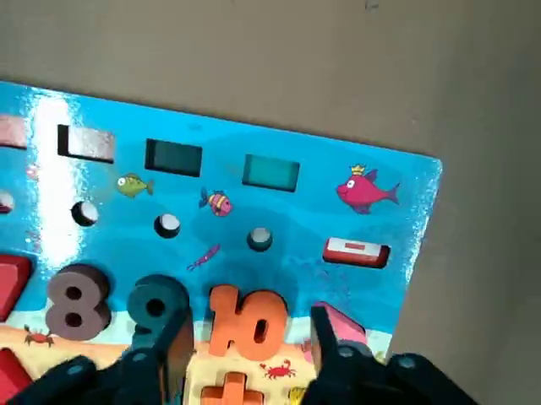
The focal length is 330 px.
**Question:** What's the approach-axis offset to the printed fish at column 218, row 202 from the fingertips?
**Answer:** 1.1 centimeters.

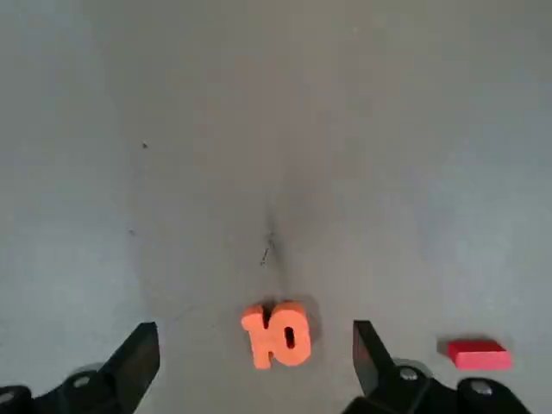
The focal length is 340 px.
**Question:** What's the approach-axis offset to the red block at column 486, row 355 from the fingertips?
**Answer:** 4.0 centimeters.

